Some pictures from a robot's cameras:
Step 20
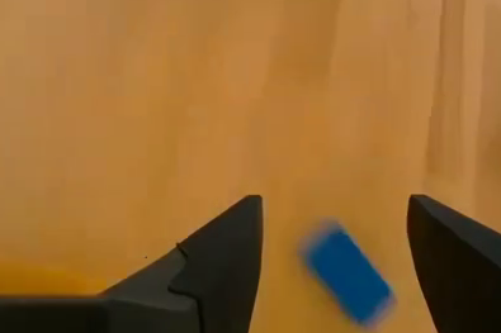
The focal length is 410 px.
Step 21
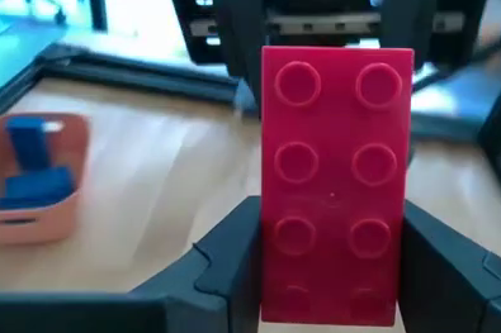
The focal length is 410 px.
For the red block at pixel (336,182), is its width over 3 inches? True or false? false
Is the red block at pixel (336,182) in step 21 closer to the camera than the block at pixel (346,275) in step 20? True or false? true
